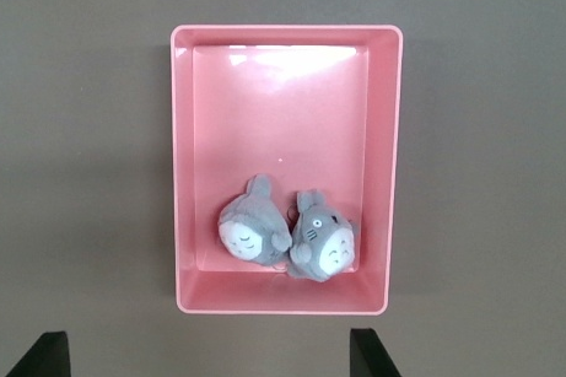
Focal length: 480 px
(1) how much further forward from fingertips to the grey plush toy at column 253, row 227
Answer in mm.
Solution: 384 mm
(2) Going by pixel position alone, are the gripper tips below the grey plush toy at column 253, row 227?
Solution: yes
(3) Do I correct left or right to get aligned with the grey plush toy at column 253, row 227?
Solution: right
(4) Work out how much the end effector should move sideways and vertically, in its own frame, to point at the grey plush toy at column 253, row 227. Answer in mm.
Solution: 29 mm to the right; 58 mm down
